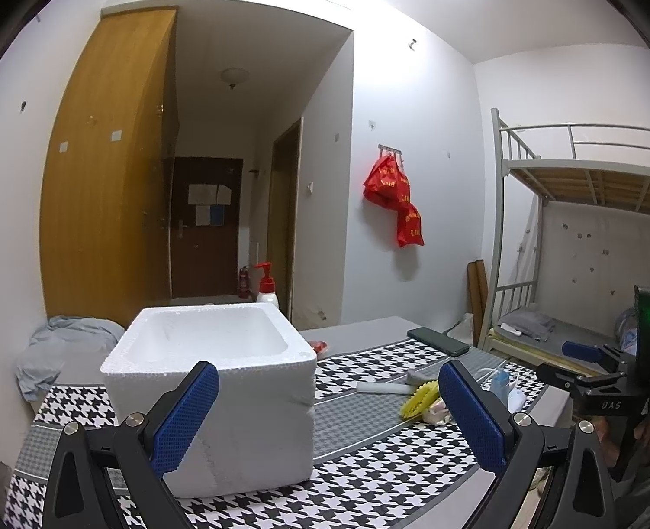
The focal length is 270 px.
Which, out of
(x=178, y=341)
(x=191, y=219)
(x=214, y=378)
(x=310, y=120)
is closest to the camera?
(x=214, y=378)

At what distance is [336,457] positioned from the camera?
0.26 m

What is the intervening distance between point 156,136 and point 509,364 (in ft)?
8.17

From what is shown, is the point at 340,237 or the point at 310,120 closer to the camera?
the point at 340,237

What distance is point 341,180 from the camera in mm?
1611

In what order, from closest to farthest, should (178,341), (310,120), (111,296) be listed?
1. (178,341)
2. (111,296)
3. (310,120)

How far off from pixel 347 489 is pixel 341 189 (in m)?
1.57

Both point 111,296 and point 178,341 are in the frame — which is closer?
point 178,341

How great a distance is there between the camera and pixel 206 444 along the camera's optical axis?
0.547 ft

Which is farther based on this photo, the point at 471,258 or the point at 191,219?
the point at 191,219

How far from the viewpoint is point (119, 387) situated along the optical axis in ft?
0.44

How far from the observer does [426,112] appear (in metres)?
1.75

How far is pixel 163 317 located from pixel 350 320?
1.46 meters

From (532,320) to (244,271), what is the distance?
352.2cm

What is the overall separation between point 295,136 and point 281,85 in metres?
0.74

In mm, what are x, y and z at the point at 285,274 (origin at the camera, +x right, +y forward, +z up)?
(-437, 2926, -113)

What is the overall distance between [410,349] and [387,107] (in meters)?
1.65

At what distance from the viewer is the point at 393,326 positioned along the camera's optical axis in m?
0.73

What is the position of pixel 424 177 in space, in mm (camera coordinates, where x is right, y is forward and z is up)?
(730, 1812, 655)

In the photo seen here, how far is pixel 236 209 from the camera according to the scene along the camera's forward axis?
12.248ft

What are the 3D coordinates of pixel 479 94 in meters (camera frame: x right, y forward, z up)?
(1.628, 2.072, 1.869)

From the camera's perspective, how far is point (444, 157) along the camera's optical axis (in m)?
1.90

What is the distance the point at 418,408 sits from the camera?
32.0 centimetres
